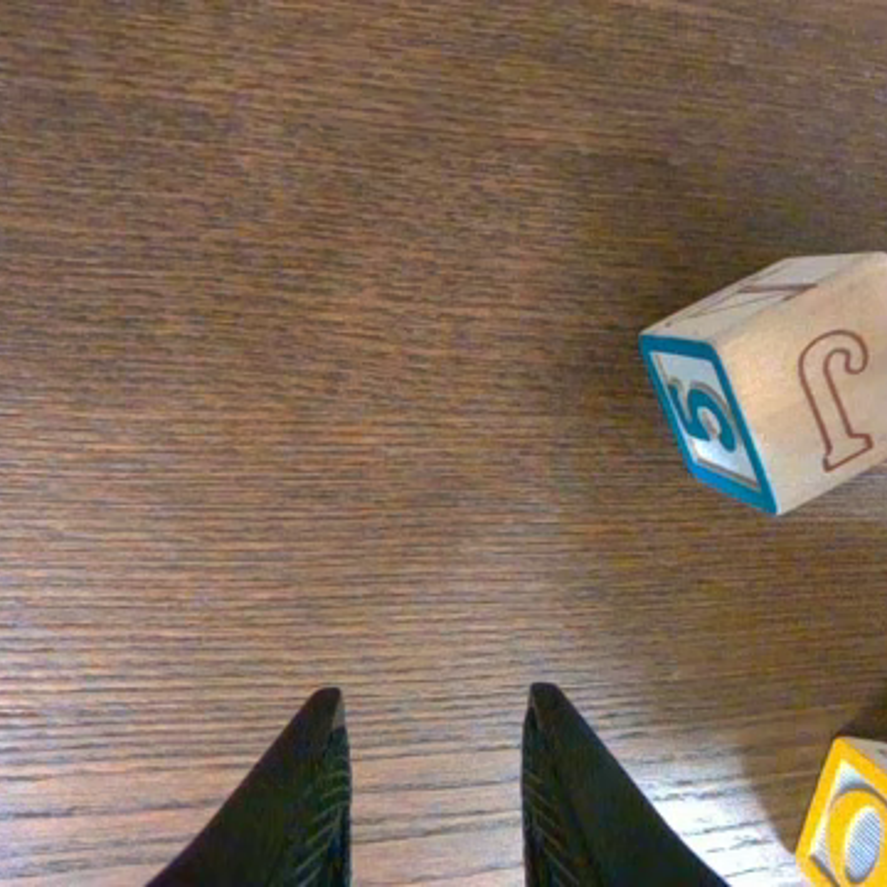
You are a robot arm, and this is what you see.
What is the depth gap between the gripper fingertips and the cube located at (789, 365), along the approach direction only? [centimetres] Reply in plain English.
In the pointing direction, the distance still to close between the jaws and the cube located at (789, 365) is 3.9 cm.
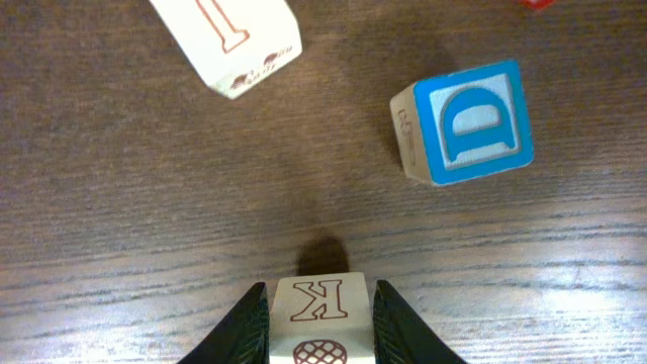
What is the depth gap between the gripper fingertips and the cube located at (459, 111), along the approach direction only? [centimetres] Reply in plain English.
In the pointing direction, the distance still to close between the jaws and the cube located at (459, 111) is 2.0 cm.
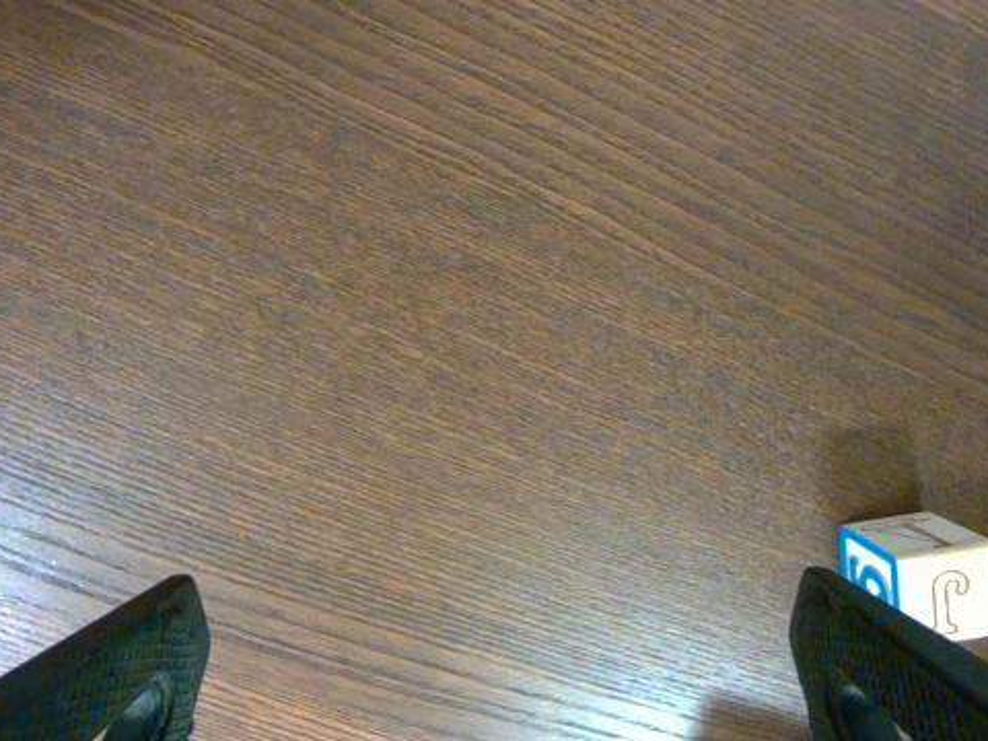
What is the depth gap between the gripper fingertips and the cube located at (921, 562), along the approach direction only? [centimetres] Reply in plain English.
In the pointing direction, the distance still to close between the jaws and the cube located at (921, 562) is 7.8 cm.
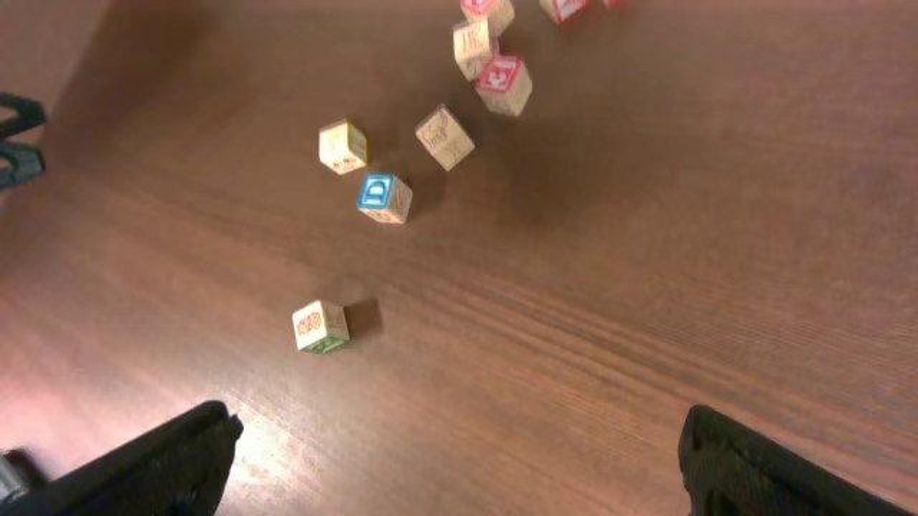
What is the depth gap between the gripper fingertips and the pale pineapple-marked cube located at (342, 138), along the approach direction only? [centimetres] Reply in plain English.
In the pointing direction, the distance still to close between the jaws and the pale pineapple-marked cube located at (342, 138) is 34.1 cm.
